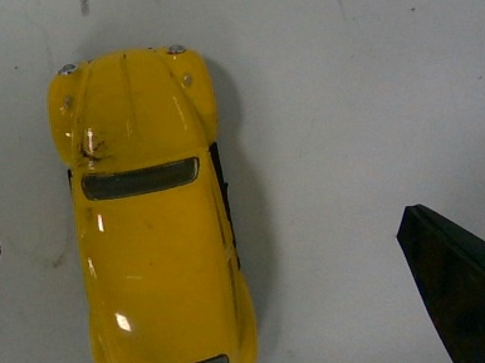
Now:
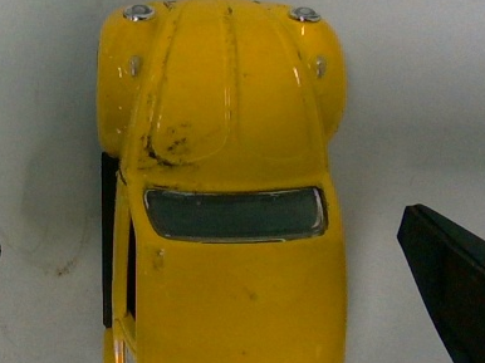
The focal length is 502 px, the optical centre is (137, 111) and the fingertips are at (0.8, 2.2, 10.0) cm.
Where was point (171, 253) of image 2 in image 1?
[97, 208]
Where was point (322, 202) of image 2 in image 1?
[197, 165]
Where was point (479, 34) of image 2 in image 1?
[323, 39]
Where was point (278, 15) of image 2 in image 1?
[159, 53]
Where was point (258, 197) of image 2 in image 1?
[156, 170]
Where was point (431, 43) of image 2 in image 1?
[290, 52]
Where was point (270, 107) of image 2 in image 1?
[151, 111]
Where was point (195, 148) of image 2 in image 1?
[111, 146]
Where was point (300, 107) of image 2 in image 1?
[175, 107]
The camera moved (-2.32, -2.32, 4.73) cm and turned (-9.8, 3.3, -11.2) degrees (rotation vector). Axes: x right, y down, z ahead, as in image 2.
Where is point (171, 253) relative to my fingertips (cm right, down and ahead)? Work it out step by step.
In image 1: (97, 208)
Lens distortion: small
With the camera's turn undone = (97, 208) rotated by (9.8, -3.3, 11.2) degrees = (59, 110)
Parallax in y = 110 - 253 = -143 px
Pixels from centre = 110 - 111 = -1 px
Depth = (focal length · move down - pixels from centre · move ahead) / parallax = (502 · (-2.32) - (-1) · 4.73) / (-143) = (-1164.64 - (-4.73)) / (-143) = -1159.91 / (-143) = 8.1 cm
Right of the camera = (x - centre x) · depth / focal length = (171 - 137) · 8.1 / 502 = 0.5 cm
Down from the camera = (y - centre y) · depth / focal length = (253 - 111) · 8.1 / 502 = 2.3 cm
Offset = (right, down, depth) - fingertips = (0.5, 2.3, 8.1) - (0.8, 2.2, 10.0) = (-0.3, 0.1, -1.9) cm
Between the fingers? yes
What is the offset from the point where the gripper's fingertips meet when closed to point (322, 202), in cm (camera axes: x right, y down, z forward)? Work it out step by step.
In image 1: (197, 165)
Lens distortion: small
With the camera's turn undone = (197, 165) rotated by (9.8, -3.3, 11.2) degrees = (165, 87)
Parallax in x = 165 - 322 = -157 px
Pixels from centre = 165 - 137 = 28 px
Depth = (focal length · move right - pixels from centre · move ahead) / parallax = (502 · (-2.32) - 28 · 4.73) / (-157) = (-1164.64 - 132.44) / (-157) = -1297.08 / (-157) = 8.3 cm
Right of the camera = (x - centre x) · depth / focal length = (322 - 137) · 8.3 / 502 = 3.1 cm
Down from the camera = (y - centre y) · depth / focal length = (202 - 111) · 8.3 / 502 = 1.5 cm
Offset = (right, down, depth) - fingertips = (3.1, 1.5, 8.3) - (0.8, 2.2, 10.0) = (2.3, -0.7, -1.7) cm
Between the fingers? maybe
